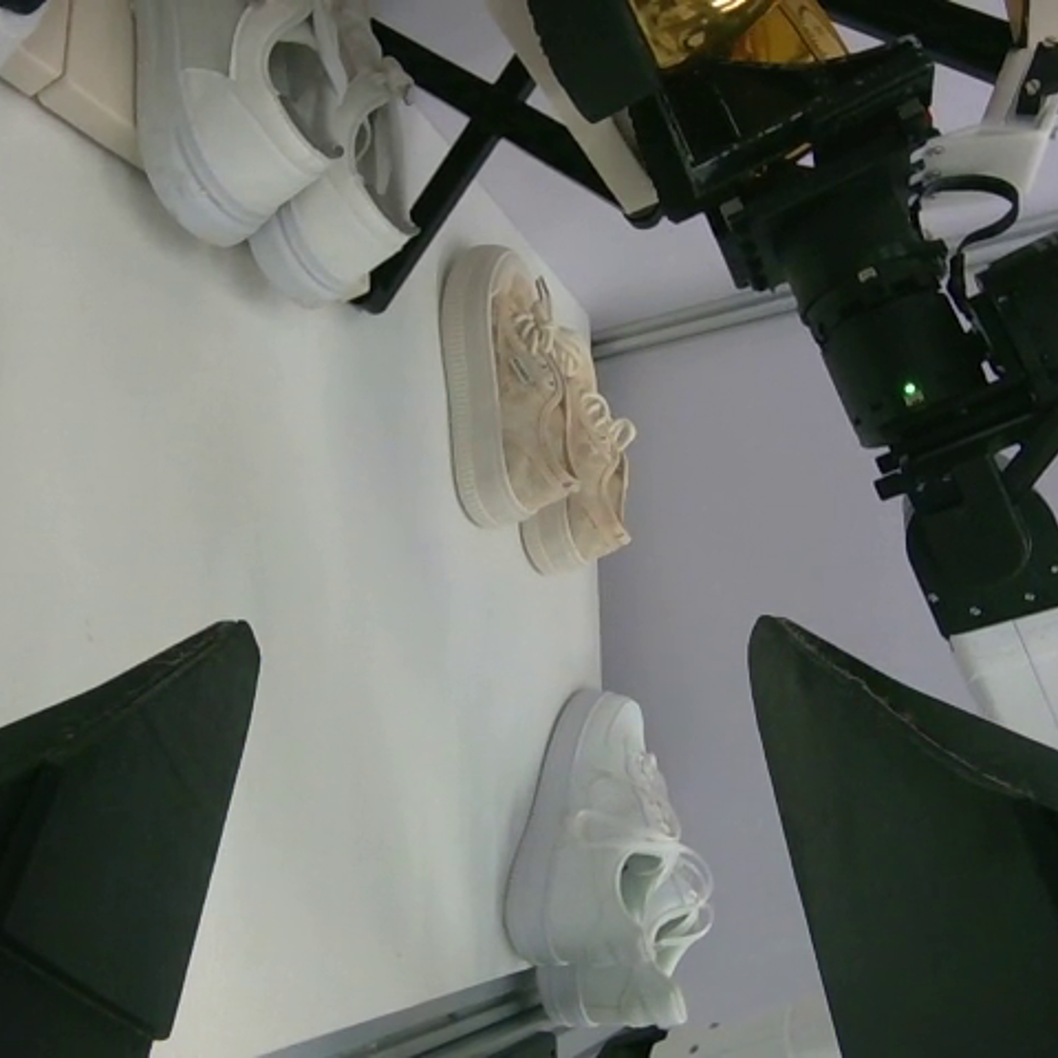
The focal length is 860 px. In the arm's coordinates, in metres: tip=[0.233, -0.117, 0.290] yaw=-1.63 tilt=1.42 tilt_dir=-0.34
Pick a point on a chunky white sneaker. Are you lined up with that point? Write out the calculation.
Chunky white sneaker: at (241, 82)
Where the gripper would land, going straight down: left of the image
Offset right in the image ≈ 0.065 m
Offset up in the image ≈ 0.302 m
Image right, in the arm's axes = (cos(yaw), sin(yaw)) = (cos(-1.63), sin(-1.63)) = (-0.059, -0.998)
Image up, in the arm's axes = (-sin(yaw), cos(yaw)) = (0.998, -0.059)
Move = offset right · image right + offset up · image up = 0.065 · (-0.059, -0.998) + 0.302 · (0.998, -0.059) = (0.298, -0.083) m
Target = tip + move = (0.233, -0.117) + (0.298, -0.083) = (0.531, -0.200) m
Length of the move = √(0.298² + (-0.083)²) = 0.309 m
Lined up (within 0.02 m)? 0.309 ≥ 0.02, so no
